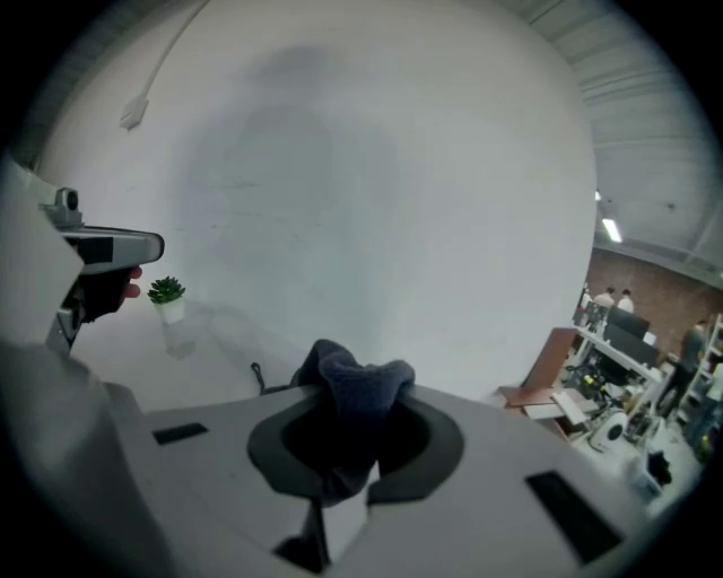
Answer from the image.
In camera coordinates, the spot at (501, 268) has a depth of 0.396 m.
In this photo, of the spot at (471, 349) and the spot at (495, 394), the more distant one is the spot at (495, 394).
From where the picture was taken, the spot at (221, 296) is about 0.322 m away.
The straight-line distance between the spot at (345, 244) and the spot at (221, 296) is 0.304 m.
The camera sees the spot at (485, 165) at a depth of 0.305 m.
